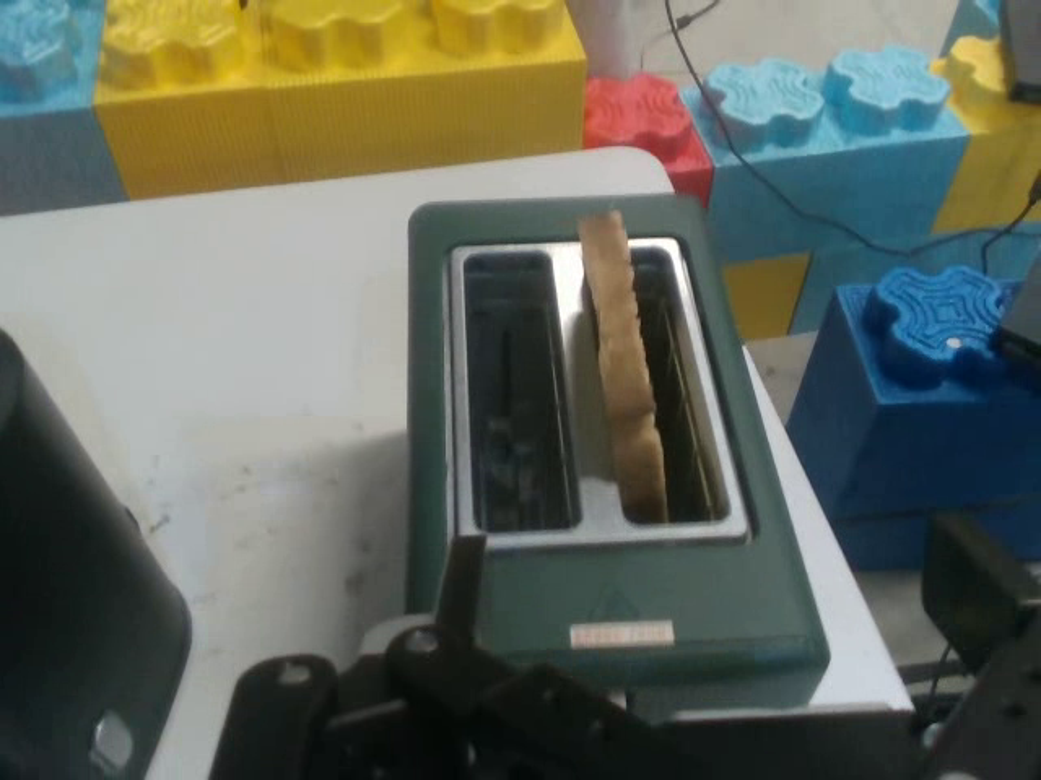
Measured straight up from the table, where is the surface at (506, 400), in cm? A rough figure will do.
7 cm
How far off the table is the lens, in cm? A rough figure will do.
42 cm
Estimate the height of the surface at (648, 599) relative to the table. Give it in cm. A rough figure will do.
16 cm
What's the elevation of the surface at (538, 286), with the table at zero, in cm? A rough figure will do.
14 cm
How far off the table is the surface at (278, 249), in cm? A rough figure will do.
0 cm
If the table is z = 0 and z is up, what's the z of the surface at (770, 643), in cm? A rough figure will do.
16 cm
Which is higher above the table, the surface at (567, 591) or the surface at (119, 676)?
the surface at (567, 591)
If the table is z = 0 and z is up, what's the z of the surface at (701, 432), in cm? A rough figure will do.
15 cm
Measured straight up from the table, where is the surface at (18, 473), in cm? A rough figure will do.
17 cm
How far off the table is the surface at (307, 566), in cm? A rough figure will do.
0 cm
